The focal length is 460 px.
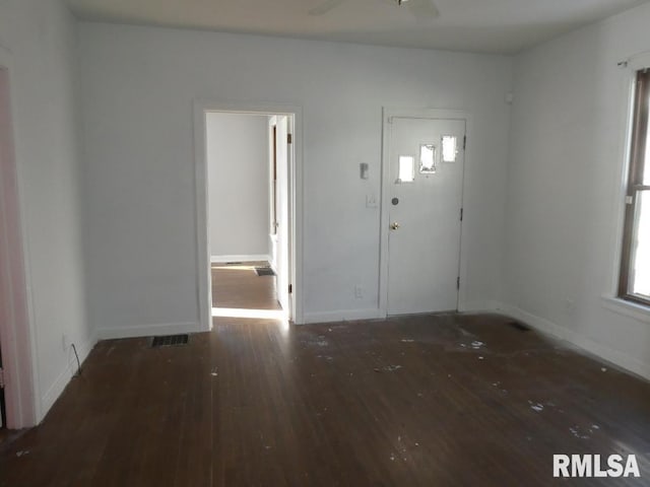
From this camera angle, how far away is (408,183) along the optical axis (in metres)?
4.64

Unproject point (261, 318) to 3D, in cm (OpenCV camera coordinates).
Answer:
(-65, 77, 472)

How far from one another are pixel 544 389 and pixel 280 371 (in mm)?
1866

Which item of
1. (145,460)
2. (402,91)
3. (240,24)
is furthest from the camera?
(402,91)

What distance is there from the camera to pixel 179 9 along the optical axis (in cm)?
346

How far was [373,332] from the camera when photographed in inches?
170

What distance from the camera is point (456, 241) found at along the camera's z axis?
4840 mm

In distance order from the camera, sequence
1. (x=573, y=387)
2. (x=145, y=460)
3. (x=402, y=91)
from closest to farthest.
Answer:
1. (x=145, y=460)
2. (x=573, y=387)
3. (x=402, y=91)

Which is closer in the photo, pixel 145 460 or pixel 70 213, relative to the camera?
pixel 145 460

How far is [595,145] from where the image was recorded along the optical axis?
377 centimetres

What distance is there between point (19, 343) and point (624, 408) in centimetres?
364

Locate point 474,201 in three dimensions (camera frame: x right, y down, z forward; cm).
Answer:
(157, -44, 484)

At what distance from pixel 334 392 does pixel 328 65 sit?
2.91 meters

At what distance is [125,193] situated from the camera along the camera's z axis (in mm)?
3971

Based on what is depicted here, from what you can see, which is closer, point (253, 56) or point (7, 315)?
point (7, 315)

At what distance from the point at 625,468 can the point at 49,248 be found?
11.5 ft

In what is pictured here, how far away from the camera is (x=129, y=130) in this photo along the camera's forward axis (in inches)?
154

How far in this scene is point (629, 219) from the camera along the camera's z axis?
3529 mm

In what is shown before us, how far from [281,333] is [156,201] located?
1.63 m

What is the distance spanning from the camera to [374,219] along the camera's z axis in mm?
4582

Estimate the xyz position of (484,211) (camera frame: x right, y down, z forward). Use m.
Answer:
(1.70, -0.34, 4.89)

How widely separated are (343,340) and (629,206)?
2.51 meters
